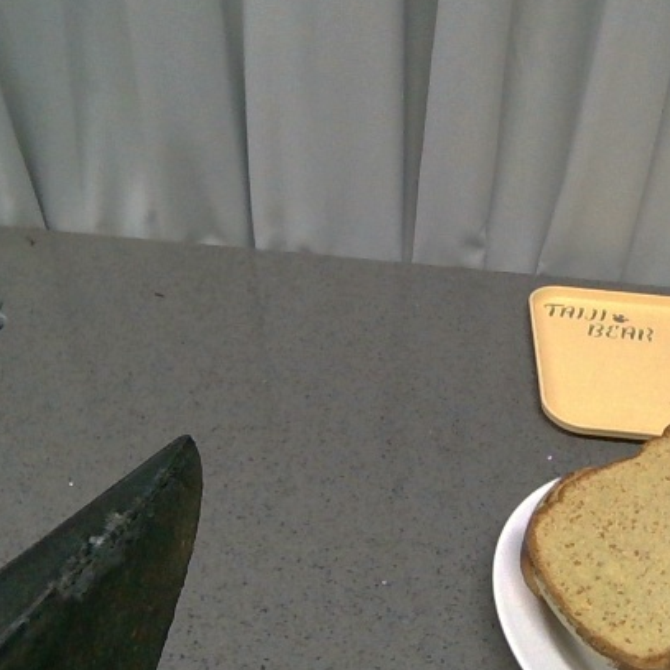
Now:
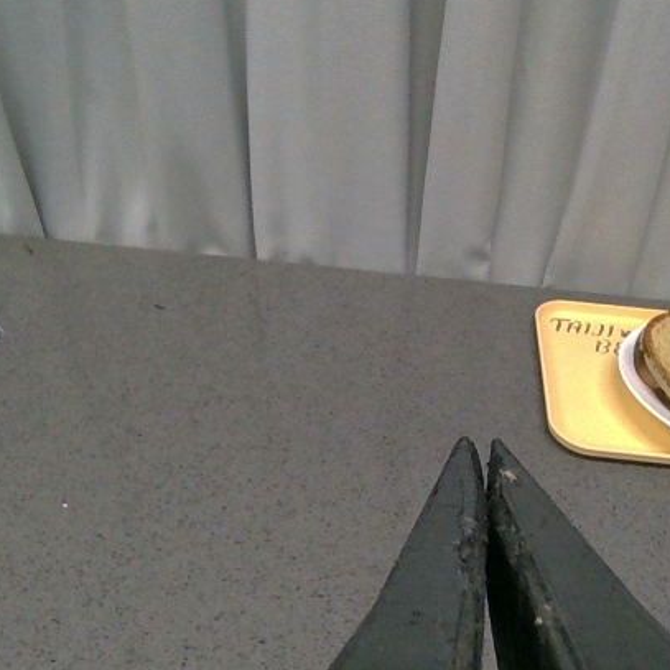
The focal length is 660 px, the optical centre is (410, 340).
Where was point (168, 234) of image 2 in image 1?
[167, 225]
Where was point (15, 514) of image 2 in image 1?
[23, 492]
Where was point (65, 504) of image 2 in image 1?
[70, 483]
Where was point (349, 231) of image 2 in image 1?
[346, 220]
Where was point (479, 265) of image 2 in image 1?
[474, 253]
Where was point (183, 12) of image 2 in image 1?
[181, 4]
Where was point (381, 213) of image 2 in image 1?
[377, 202]
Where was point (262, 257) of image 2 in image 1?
[260, 246]
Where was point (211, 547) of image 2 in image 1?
[214, 522]
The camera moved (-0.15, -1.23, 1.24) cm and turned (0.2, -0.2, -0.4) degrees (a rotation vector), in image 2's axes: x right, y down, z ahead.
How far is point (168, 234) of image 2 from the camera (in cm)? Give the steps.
Same point in image 1: (167, 225)
Lens distortion: small
With the camera's turn undone = (167, 225) rotated by (-0.2, 0.2, 0.4) degrees = (171, 226)
Shift in y = 226 - 234 = -8 px, too small to triangulate
Estimated depth ≈ 76.1 cm
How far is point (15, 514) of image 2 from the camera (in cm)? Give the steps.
Same point in image 1: (23, 492)
Lens distortion: small
With the camera's turn undone = (23, 492) rotated by (-0.2, 0.2, 0.4) degrees = (25, 491)
Shift in y = 491 - 514 = -23 px
Pixels from centre = 491 - 340 = 151 px
Depth = (focal length × move down - pixels from centre × move ahead) / shift = (660 × (-1.23) - 151 × 1.24) / (-23) = (-811.8 - 187.24) / (-23) = -999.04 / (-23) = 43.4 cm
